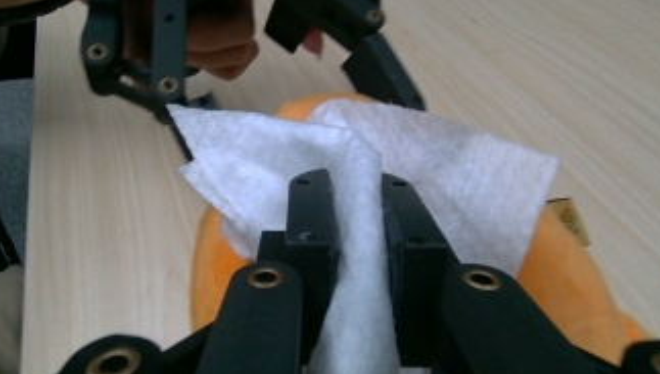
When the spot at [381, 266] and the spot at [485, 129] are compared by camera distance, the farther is the spot at [485, 129].
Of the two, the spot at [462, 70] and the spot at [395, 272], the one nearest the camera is the spot at [395, 272].
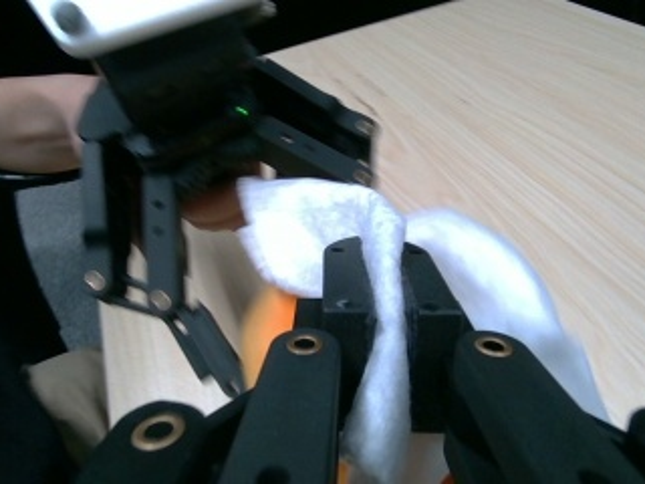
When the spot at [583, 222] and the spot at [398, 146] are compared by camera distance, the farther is the spot at [398, 146].
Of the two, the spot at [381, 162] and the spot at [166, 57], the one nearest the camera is the spot at [166, 57].
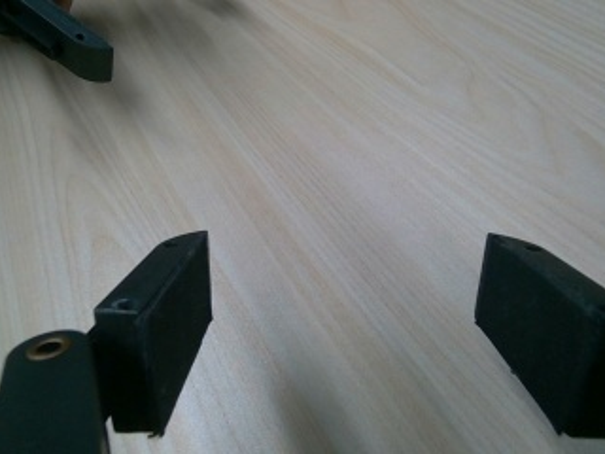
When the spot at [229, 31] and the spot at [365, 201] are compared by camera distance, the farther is the spot at [229, 31].
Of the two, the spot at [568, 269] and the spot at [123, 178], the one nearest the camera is the spot at [568, 269].
